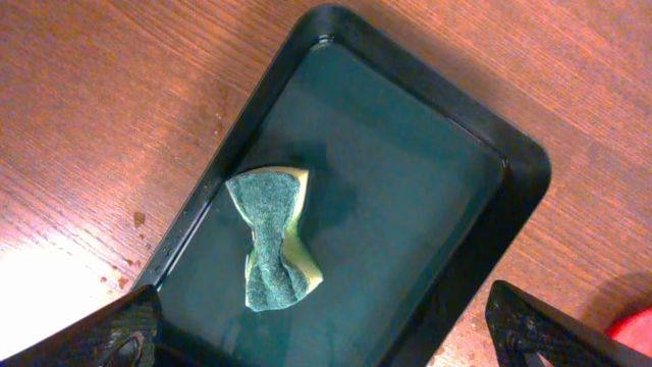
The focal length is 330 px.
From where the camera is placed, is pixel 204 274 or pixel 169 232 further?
pixel 204 274

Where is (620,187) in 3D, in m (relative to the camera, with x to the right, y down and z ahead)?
(0.230, 0.002, 0.257)

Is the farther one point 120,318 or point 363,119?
point 363,119

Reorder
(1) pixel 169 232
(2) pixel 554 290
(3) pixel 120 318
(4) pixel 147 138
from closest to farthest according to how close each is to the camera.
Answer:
(3) pixel 120 318
(1) pixel 169 232
(4) pixel 147 138
(2) pixel 554 290

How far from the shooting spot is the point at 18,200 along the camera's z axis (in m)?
0.234

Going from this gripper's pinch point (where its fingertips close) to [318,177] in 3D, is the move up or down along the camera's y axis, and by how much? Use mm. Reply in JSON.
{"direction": "up", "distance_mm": 39}

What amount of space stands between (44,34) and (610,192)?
0.433m

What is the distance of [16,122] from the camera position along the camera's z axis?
0.753 feet

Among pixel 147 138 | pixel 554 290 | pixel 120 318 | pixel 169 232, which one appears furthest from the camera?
pixel 554 290

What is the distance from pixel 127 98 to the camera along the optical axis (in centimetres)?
23.2

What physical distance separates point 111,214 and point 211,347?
12.2 cm

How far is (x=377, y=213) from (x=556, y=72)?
172mm

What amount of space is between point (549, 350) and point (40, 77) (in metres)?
0.313

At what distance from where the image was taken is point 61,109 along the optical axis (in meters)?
0.230

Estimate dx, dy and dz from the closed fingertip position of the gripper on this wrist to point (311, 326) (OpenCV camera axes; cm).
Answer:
(-1.2, 7.4, 15.6)

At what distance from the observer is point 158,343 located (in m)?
0.244

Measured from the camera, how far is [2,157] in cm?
23.1

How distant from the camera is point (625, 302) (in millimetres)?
265

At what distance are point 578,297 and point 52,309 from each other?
1.327 ft

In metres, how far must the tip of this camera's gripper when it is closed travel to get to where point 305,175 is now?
0.138

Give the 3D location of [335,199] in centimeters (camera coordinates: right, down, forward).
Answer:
(0.6, 1.1, 24.3)

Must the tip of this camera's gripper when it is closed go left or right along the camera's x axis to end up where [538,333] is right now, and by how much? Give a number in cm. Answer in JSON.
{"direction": "right", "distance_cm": 4.8}

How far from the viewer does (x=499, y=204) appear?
9.37 inches

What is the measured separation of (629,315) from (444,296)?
6.57 inches

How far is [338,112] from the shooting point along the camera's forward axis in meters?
0.238

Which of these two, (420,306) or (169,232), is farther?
(420,306)

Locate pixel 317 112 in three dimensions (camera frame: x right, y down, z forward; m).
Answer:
(-0.008, -0.051, 0.237)
